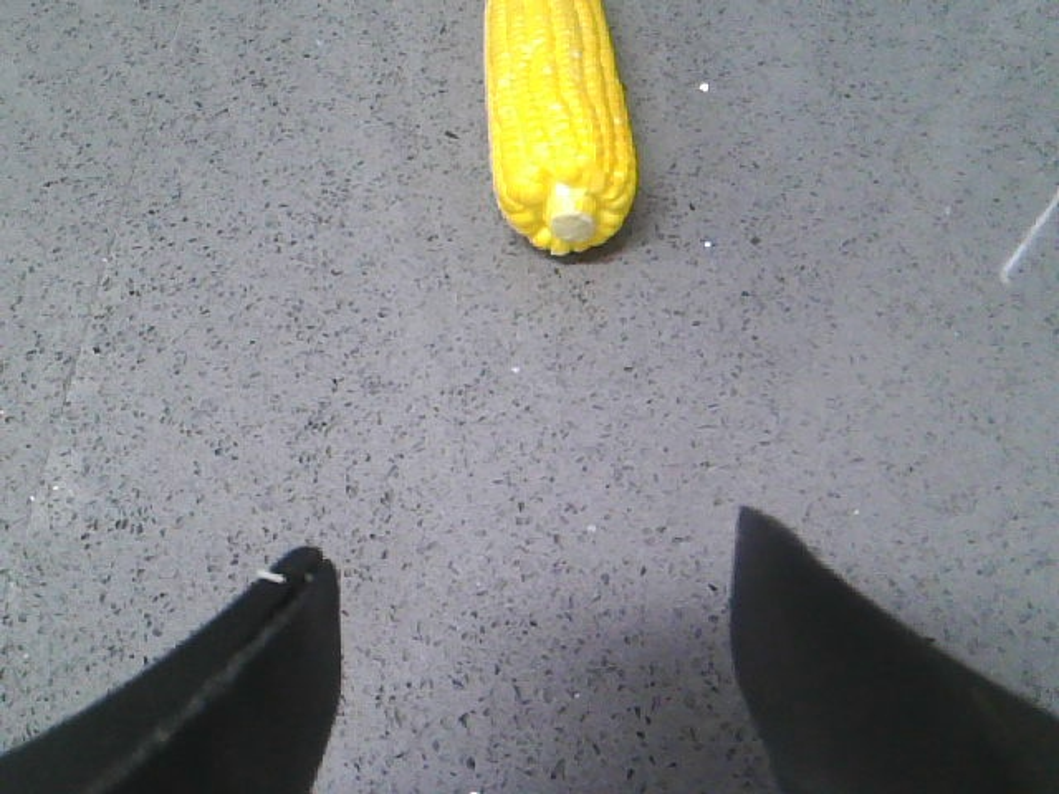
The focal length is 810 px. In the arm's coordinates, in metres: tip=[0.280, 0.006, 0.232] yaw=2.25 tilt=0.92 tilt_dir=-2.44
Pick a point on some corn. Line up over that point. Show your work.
Corn: at (560, 133)
Going straight down, the gripper lands at: (561, 738)
Gap right in the image ≈ 0.008 m
Gap up in the image ≈ 0.174 m
Image right, in the arm's axes = (cos(yaw), sin(yaw)) = (cos(2.25), sin(2.25)) = (-0.628, 0.778)
Image up, in the arm's axes = (-sin(yaw), cos(yaw)) = (-0.778, -0.628)
Move = gap right * image right + gap up * image up = 0.008 * (-0.628, 0.778) + 0.174 * (-0.778, -0.628) = (-0.140, -0.103) m
Target = tip + move = (0.280, 0.006) + (-0.140, -0.103) = (0.140, -0.097) m
Distance to move = sqrt((-0.140)^2 + (-0.103)^2) = 0.174 m
Lined up already (within 0.02 m)? 0.174 >= 0.02, so no
